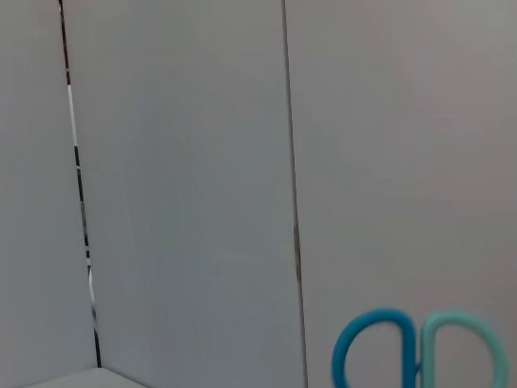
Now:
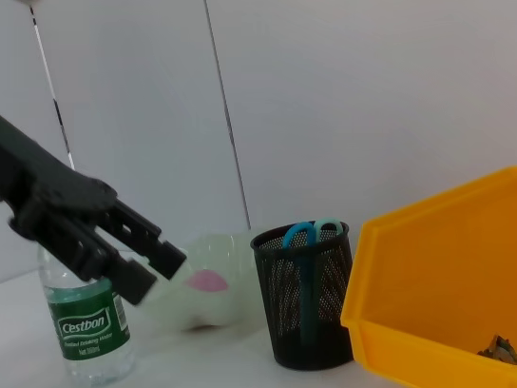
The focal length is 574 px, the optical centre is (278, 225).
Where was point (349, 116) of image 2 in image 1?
out of view
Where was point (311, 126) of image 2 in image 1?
[438, 290]
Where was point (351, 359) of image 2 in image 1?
out of view
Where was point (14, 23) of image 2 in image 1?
[40, 66]
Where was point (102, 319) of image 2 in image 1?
out of view
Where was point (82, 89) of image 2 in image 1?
[109, 161]
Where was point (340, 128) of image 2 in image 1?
[497, 309]
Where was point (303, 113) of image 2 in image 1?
[427, 265]
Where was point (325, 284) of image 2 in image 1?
out of view
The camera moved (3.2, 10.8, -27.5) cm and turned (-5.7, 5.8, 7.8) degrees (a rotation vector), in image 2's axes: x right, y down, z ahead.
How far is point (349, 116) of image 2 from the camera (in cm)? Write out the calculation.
In image 1: out of view, so can't triangulate
Depth ≈ 63.7 cm
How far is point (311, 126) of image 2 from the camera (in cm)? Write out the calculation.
In image 1: (438, 290)
Lens distortion: small
Without the rotation = (438, 290) rotated by (5.7, -5.8, -7.8) degrees = (380, 214)
Disparity in y = 214 - 126 = 88 px
Pixels from centre = 214 - 225 = -11 px
Depth = (focal length * move down - pixels from centre * move ahead) / disparity = (574 * 10.8 - (-11) * (-27.5)) / 88 = (6199.2 - 302.5) / 88 = 5896.7 / 88 = 67.0 cm
